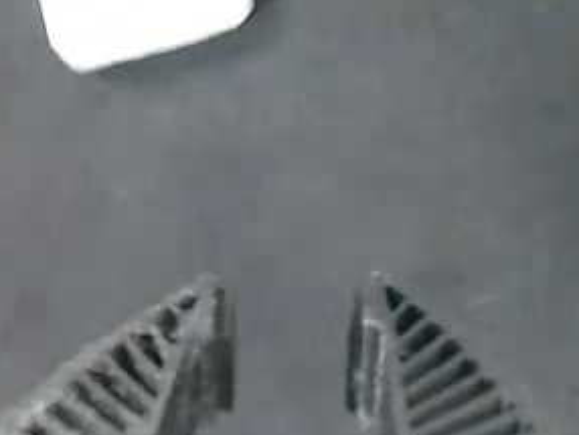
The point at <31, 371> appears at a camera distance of 23.9 centimeters.
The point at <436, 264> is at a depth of 22.2 centimeters.
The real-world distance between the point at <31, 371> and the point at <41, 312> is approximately 1.5 centimeters.
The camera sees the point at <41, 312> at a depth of 24.0 centimeters.
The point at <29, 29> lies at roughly 24.7 centimeters from the camera.
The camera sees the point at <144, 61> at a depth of 24.0 centimeters.
